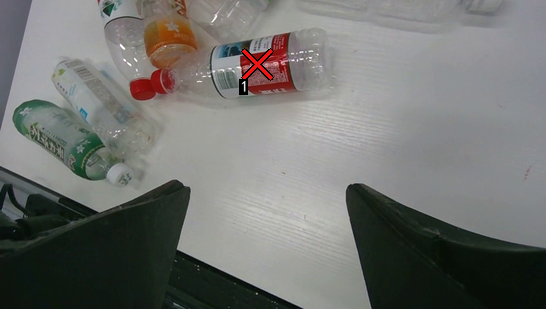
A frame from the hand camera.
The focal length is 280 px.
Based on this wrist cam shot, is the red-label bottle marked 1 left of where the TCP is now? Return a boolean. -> True
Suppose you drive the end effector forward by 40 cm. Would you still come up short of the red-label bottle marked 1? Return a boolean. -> False
